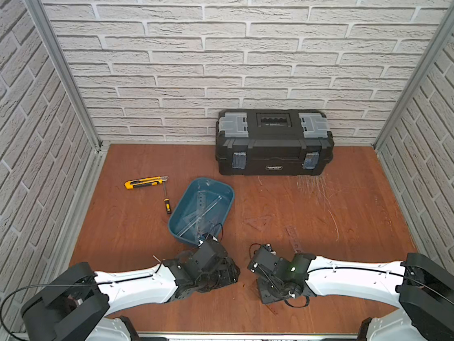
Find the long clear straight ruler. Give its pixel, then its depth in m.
(216, 201), 1.051 m
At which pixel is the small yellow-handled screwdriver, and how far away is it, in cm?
(166, 200), 105.0 cm
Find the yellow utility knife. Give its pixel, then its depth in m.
(137, 183), 1.089 m
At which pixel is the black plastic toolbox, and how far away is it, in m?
(252, 142), 1.001 m
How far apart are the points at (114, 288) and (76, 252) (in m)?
0.537
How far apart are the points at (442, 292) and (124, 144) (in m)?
1.127
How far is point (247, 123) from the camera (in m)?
1.053
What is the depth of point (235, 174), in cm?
112.2
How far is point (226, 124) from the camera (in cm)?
106.4
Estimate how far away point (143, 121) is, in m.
1.185
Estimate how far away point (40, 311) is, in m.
0.450
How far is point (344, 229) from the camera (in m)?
0.988
